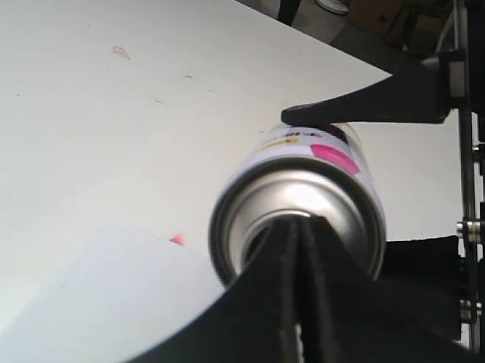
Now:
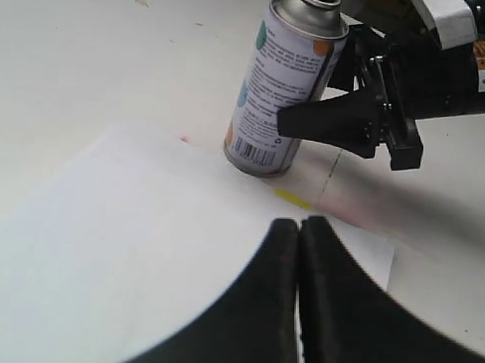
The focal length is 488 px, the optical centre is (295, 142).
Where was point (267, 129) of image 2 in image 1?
hidden
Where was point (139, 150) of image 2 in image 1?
[121, 260]
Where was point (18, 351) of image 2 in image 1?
out of view
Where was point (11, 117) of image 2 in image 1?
out of view
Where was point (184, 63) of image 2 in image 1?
[173, 130]
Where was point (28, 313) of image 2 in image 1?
out of view
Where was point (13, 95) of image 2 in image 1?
out of view
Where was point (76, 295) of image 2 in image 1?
out of view
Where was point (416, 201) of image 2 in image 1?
hidden
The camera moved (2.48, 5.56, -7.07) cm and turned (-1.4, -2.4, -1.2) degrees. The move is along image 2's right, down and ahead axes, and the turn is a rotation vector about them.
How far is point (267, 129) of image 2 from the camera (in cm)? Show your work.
Same point in image 1: hidden, so can't triangulate
Depth ≈ 35.6 cm
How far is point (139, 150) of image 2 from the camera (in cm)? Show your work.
Same point in image 1: (121, 260)
Lens distortion: small
With the camera's turn undone = (121, 260) rotated by (1.4, 2.4, 1.2) degrees = (142, 243)
Shift in y = 243 - 150 = 93 px
Pixels from centre = 243 - 142 = 101 px
Depth = (focal length × move down - pixels from centre × move ahead) / shift = (488 × 5.56 - 101 × (-7.07)) / 93 = (2713.28 - (-714.07)) / 93 = 3427.35 / 93 = 36.9 cm
